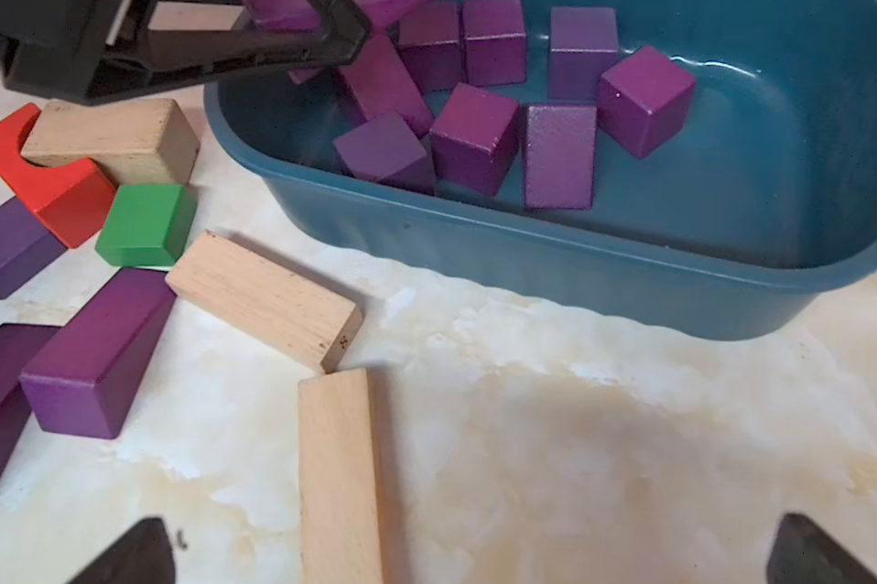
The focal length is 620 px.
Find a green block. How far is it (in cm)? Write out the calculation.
Pixel: (146, 228)
Edges: (105, 223), (189, 227)
Size in the image = √((189 - 105)² + (227 - 223)²) = 84 px
Actual size ≈ 3.4 cm
Distance from the camera = focal length · actual size / size in the image = 620 · 3.4 / 84 = 25.1 cm
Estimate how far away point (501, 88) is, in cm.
30.5
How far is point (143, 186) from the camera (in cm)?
26.7
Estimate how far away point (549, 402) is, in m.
0.22
